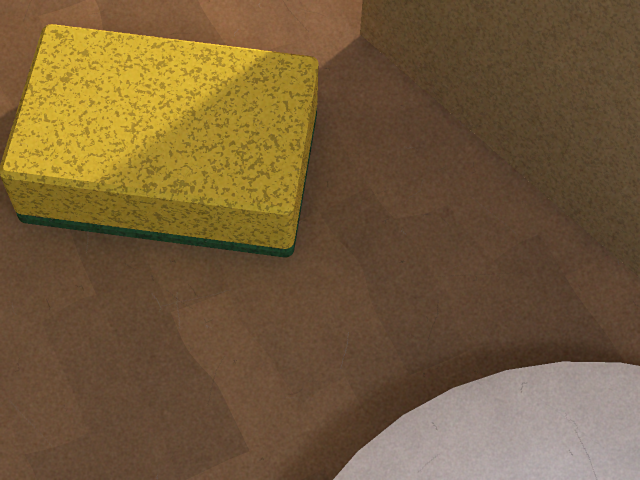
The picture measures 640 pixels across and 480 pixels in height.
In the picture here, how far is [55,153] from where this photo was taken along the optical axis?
0.418 metres

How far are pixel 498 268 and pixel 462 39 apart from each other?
0.279ft

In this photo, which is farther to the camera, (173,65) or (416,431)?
(173,65)

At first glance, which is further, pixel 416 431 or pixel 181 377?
pixel 181 377

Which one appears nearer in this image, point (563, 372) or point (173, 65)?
point (563, 372)

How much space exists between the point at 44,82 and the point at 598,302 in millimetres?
217

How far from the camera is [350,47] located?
1.595ft

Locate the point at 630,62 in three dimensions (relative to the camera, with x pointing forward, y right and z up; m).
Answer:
(0.365, 0.095, 0.054)

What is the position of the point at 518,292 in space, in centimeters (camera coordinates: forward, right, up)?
(43.6, 7.3, -1.9)

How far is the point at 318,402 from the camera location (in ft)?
1.361

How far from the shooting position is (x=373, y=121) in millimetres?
470

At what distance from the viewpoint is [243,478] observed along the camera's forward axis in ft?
1.319

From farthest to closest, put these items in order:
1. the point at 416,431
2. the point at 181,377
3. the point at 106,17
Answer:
the point at 106,17, the point at 181,377, the point at 416,431

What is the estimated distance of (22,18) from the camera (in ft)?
1.608

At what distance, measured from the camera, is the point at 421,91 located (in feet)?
1.564

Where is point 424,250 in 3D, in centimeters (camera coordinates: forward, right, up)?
(44.3, 3.9, -0.4)

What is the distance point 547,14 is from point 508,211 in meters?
0.093

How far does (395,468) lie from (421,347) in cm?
5.4

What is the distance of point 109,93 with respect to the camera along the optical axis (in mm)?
430

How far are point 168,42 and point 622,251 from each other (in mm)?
184

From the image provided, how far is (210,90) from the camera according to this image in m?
0.432

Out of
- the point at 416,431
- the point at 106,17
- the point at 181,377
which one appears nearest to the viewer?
the point at 416,431

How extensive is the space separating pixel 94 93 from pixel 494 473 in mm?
194
